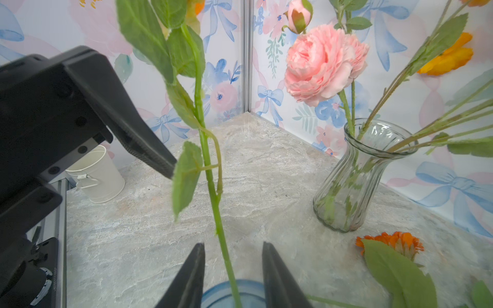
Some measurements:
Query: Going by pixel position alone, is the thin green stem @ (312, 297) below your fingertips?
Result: yes
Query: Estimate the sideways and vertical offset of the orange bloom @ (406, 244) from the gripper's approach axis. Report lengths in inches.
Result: 11.8 in to the right and 7.1 in down
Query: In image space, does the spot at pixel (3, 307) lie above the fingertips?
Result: no
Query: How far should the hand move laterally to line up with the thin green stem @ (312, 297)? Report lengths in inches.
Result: 1.0 in to the right
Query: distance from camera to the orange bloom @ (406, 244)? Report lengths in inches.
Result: 12.0 in
